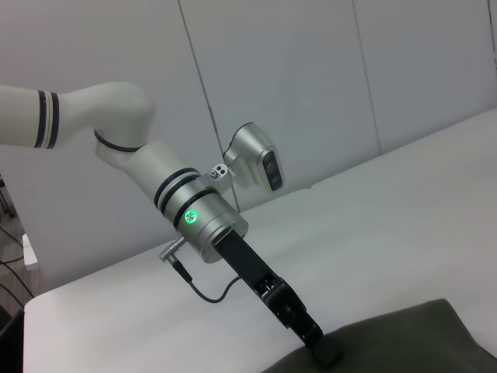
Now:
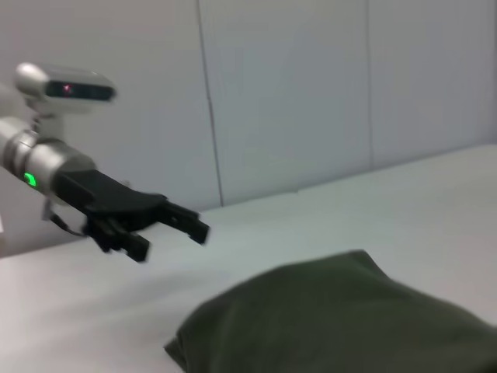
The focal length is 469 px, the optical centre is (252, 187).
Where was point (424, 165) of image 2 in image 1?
[431, 143]
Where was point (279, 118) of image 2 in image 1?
[282, 118]
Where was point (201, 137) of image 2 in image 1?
[210, 150]
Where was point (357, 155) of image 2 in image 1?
[365, 141]
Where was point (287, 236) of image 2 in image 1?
[302, 239]
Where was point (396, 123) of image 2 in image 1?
[400, 103]
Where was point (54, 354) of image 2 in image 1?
out of view
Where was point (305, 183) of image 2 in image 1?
[317, 177]
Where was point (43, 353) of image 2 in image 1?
out of view
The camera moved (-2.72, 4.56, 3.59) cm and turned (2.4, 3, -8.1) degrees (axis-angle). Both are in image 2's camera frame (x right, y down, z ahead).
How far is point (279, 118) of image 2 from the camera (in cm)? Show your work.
In image 1: (282, 118)
Lens distortion: small
Corrected for the turn = (282, 118) rotated by (-2.4, -3, 8.1) degrees = (265, 141)
Disparity in y = 141 - 118 = 23 px
Pixels from centre = 141 - 187 = -46 px
Depth = (focal length × move down - pixels from centre × move ahead) / disparity = (469 × 4.56 - (-46) × 3.59) / 23 = (2138.64 - (-165.14)) / 23 = 2303.78 / 23 = 100.2 cm
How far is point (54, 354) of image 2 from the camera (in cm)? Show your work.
In image 1: out of view, so can't triangulate
Estimated depth ≈ 44.3 cm
